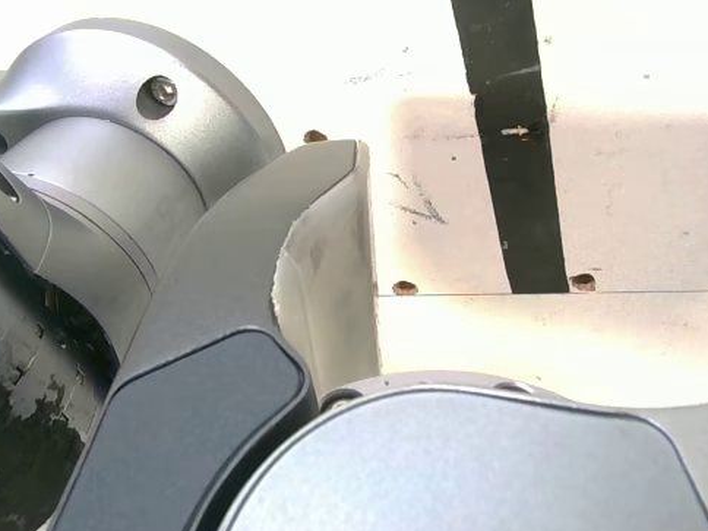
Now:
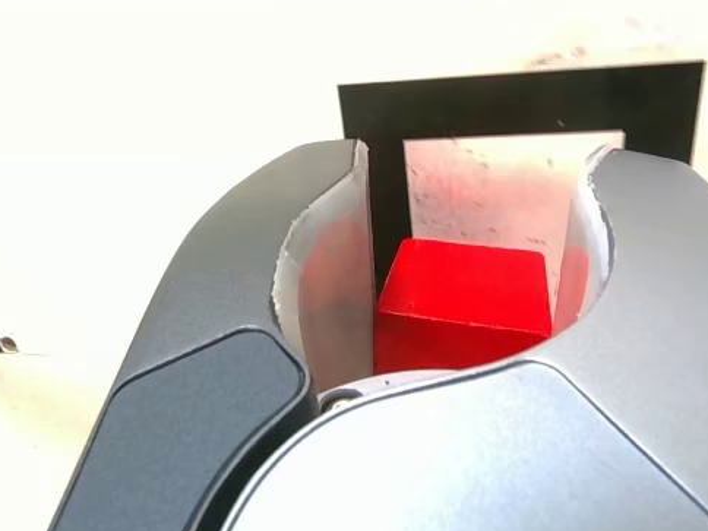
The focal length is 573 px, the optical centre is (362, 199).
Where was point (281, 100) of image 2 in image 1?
out of view
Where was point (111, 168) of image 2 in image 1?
out of view
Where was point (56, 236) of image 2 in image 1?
out of view
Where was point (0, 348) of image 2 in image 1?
[567, 288]
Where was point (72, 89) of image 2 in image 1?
out of view
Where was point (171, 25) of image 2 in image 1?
out of view
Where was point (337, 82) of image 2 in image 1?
out of view
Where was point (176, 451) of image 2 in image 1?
on the gripper
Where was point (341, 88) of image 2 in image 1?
out of view
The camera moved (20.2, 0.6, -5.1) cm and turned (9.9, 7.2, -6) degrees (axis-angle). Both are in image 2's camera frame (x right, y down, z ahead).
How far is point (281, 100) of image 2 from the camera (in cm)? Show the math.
In image 1: out of view, so can't triangulate
Depth ≈ 17.2 cm
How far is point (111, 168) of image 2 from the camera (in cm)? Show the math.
In image 1: out of view, so can't triangulate
Depth ≈ 19.5 cm
